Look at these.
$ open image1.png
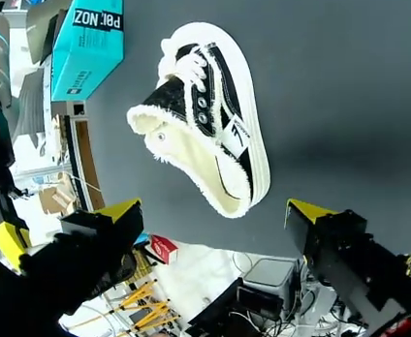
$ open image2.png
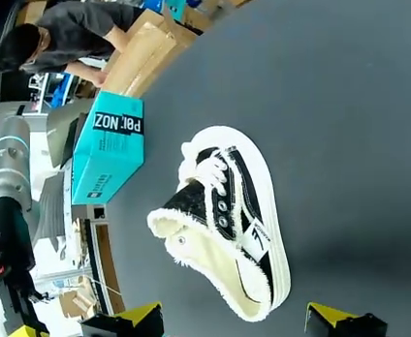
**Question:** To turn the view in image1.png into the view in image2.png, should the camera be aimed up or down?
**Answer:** up

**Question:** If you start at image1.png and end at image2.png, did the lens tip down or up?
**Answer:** up

